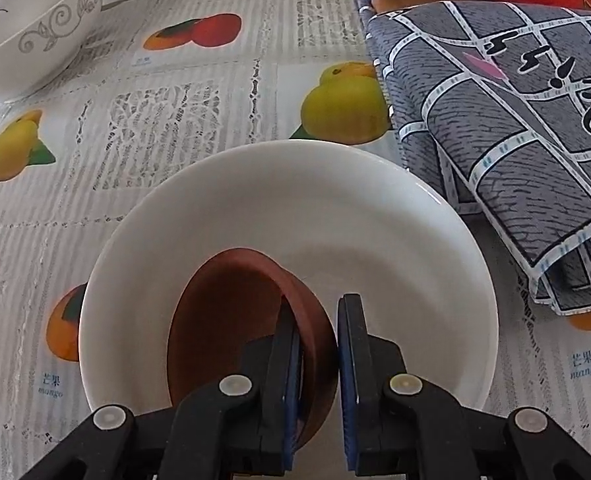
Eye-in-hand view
Between the surface at column 489, row 53 and the white plate located at column 376, row 217, which is nearer the lens?

That would be the white plate located at column 376, row 217.

Range to the brown bowl located at column 238, row 322?

The brown bowl located at column 238, row 322 sits about 13.1 cm away.

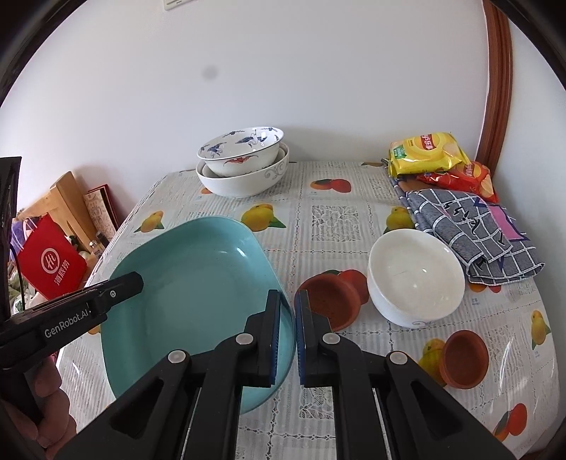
Between the surface at column 351, row 279 and the surface at column 187, row 249, which is nearer the lens?

That would be the surface at column 187, row 249.

Range to the checked cloth located at column 470, row 226?

The checked cloth located at column 470, row 226 sits about 27.5 cm away.

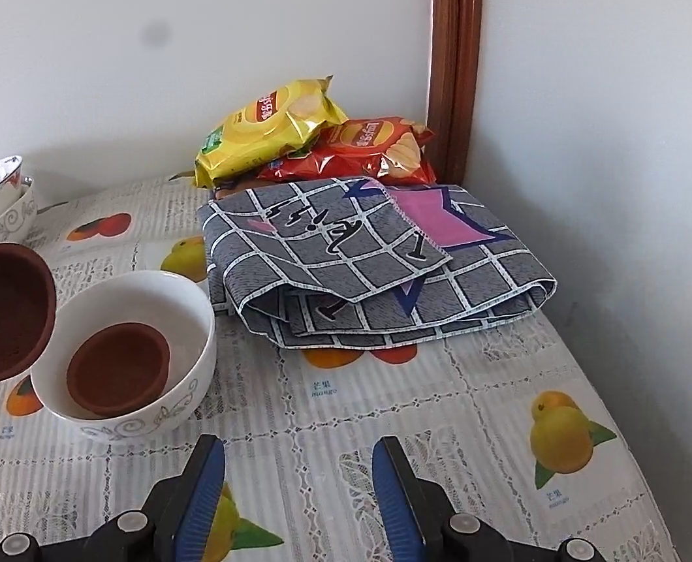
Between the white bowl located at column 185, row 318 and the desk located at column 518, row 356, which is nearer the lens?

That would be the white bowl.

Range to the surface at column 586, row 245?

The surface at column 586, row 245 sits about 40.9 cm away.

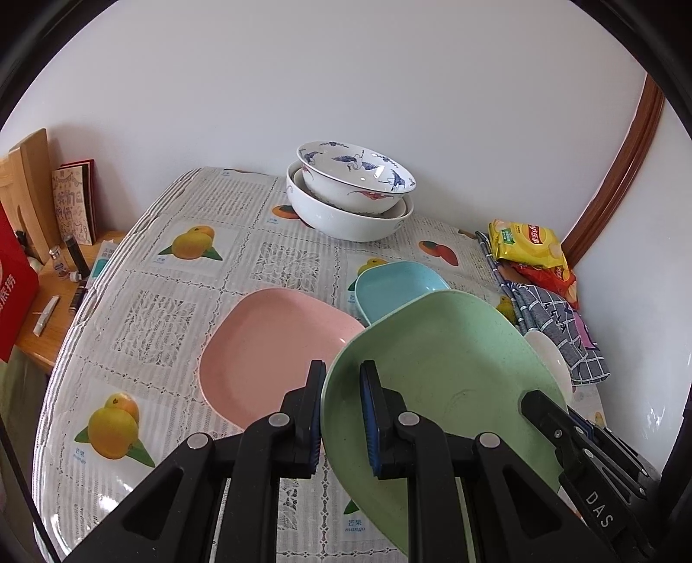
Between the green plate located at column 437, row 368 and the tablecloth located at column 181, row 269, which is nearer the lens?

That would be the green plate.

Range to the surface at column 229, row 337?

The surface at column 229, row 337 sits about 22.0 cm away.

